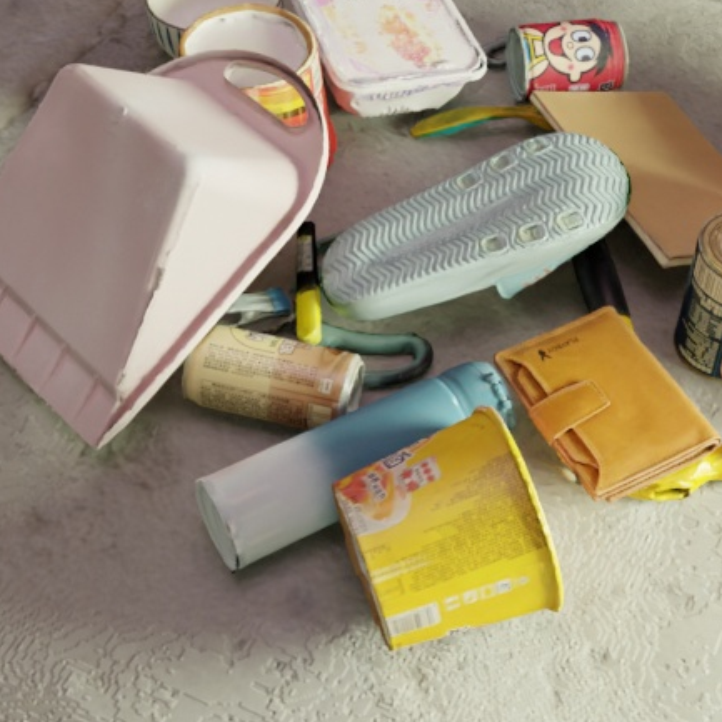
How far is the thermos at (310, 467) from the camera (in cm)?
101.7
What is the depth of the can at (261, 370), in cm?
106.2
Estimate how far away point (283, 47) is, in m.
1.175
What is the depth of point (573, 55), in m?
1.289
